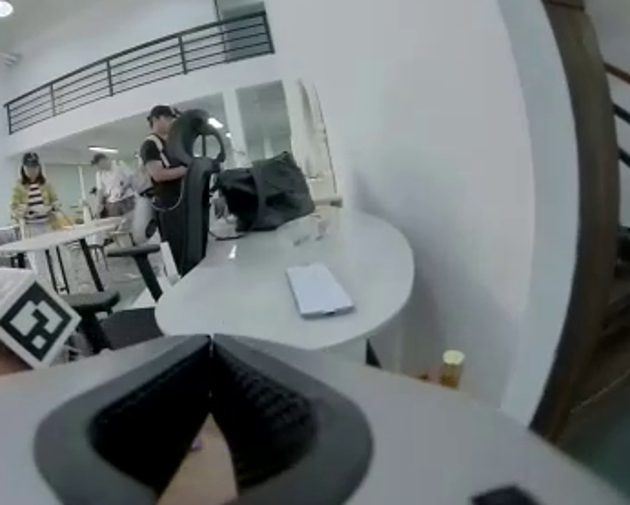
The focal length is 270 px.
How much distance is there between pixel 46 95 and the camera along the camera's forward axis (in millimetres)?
2929

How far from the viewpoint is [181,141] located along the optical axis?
57.8 centimetres

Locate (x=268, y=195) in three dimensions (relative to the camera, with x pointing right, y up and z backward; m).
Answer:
(-0.143, 0.180, -0.870)

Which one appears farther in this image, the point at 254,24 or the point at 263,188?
the point at 254,24

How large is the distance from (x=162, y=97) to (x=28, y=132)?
10.470ft

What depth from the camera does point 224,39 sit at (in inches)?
131.60

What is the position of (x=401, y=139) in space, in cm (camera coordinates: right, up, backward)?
(24.5, 29.0, -73.2)

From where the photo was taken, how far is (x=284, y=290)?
1.501ft

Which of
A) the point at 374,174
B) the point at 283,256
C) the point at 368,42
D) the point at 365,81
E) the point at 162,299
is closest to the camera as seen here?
the point at 162,299

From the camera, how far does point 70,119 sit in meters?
3.17

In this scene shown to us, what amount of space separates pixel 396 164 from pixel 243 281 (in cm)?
56.5

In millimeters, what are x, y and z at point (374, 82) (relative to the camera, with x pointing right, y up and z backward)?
(212, 503, -786)

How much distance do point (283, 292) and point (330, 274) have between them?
0.272 feet

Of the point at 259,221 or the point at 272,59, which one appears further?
the point at 272,59

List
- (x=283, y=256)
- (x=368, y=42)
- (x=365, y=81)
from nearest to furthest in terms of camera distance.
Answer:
(x=283, y=256) < (x=368, y=42) < (x=365, y=81)

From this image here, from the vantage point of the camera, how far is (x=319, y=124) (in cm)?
159.5

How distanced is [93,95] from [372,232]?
5207 millimetres

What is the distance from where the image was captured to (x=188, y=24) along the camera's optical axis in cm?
317.7

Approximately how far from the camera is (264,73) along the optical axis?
3.48m

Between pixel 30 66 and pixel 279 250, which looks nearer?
pixel 279 250

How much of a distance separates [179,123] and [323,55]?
3.302 feet

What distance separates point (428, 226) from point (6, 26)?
7.78 m

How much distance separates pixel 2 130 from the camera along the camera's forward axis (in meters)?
2.77
